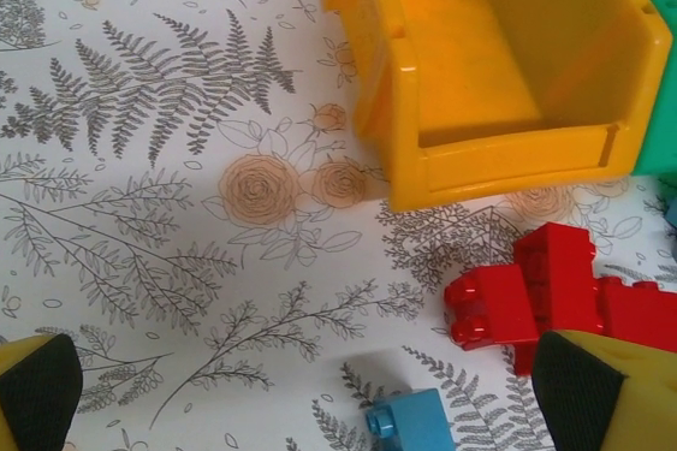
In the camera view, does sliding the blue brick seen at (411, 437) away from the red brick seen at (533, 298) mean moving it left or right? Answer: left
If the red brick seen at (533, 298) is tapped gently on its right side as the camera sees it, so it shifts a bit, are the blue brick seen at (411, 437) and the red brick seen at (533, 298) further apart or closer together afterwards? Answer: closer together
